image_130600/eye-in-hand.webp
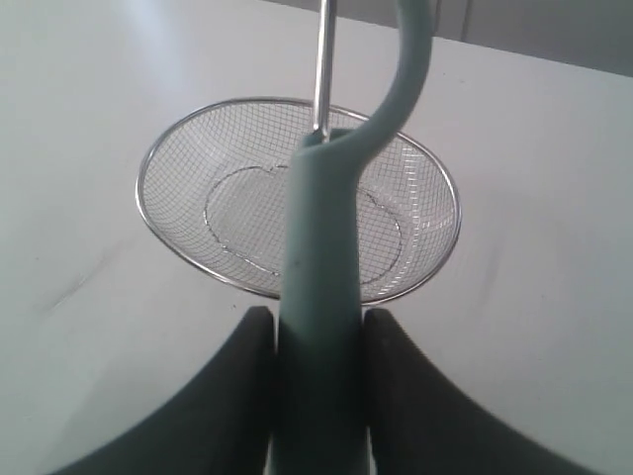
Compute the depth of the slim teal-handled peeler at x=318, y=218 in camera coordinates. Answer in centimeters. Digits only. 11.6
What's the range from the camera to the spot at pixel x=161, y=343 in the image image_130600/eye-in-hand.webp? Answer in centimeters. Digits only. 44.5
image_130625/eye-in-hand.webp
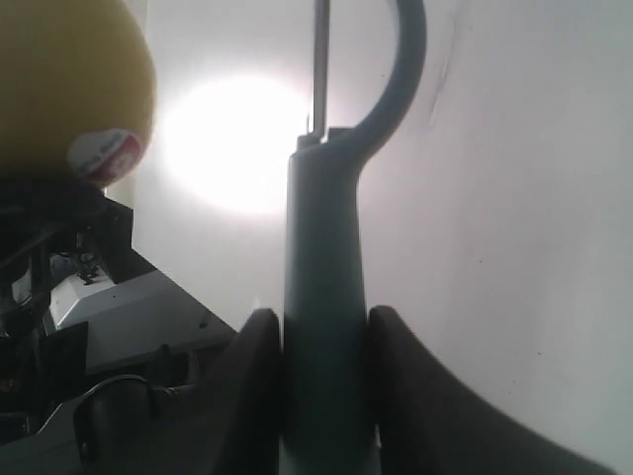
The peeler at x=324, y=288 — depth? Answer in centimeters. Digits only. 10.6
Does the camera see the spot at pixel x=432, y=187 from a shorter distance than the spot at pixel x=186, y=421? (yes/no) No.
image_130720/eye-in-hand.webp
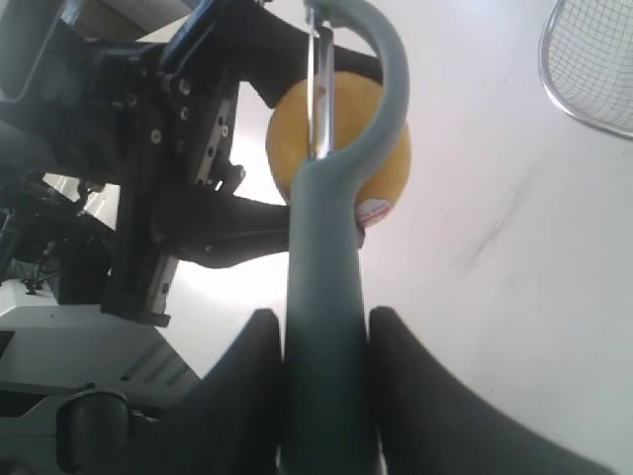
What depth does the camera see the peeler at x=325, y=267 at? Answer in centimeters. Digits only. 10.9
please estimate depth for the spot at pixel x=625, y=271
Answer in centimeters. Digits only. 31.3
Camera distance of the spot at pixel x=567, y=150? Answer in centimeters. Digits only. 37.8
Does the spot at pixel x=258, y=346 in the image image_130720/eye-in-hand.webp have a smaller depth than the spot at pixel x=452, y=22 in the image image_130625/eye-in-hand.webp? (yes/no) Yes.
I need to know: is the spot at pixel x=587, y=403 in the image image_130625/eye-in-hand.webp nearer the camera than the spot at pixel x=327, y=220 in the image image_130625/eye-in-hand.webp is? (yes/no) No.
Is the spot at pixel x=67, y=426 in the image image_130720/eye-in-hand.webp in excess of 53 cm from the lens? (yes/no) No.
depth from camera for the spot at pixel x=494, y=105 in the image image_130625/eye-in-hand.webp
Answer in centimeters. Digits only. 28.3
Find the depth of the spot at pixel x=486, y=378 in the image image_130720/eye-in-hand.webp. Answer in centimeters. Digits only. 34.3
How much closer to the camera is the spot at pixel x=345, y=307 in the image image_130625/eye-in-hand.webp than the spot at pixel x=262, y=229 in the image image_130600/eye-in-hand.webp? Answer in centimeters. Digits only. 39.7
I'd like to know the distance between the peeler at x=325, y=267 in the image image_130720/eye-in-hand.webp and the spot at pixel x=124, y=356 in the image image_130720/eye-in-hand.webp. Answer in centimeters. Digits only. 147.6
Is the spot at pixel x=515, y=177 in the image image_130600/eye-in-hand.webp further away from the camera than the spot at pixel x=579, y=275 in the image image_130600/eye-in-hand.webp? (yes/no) Yes.
